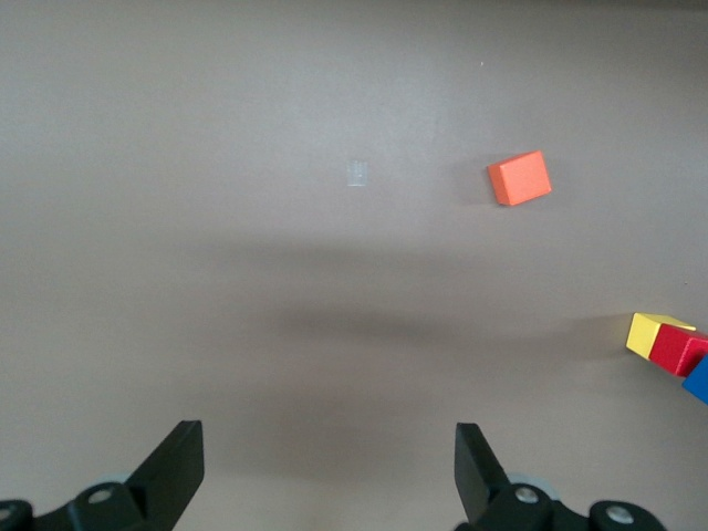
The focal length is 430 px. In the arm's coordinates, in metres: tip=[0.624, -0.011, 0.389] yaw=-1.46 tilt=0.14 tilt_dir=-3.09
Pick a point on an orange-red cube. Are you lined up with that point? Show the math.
Orange-red cube: pixel (520, 177)
Where the gripper would land: (351, 249)
Offset right in the picture ~ 0.196 m
Offset up in the picture ~ 0.086 m
Picture right, in the arm's axes = (cos(yaw), sin(yaw)) = (cos(-1.46), sin(-1.46)) = (0.111, -0.994)
Picture up, in the arm's axes = (-sin(yaw), cos(yaw)) = (0.994, 0.111)
Move = offset right * picture right + offset up * picture up = 0.196 * (0.111, -0.994) + 0.086 * (0.994, 0.111) = (0.107, -0.185) m
Goal = tip + move = (0.624, -0.011) + (0.107, -0.185) = (0.731, -0.196) m
Distance to move = sqrt(0.107**2 + (-0.185)**2) = 0.214 m
Lined up (within 0.02 m)? 0.214 >= 0.02, so no
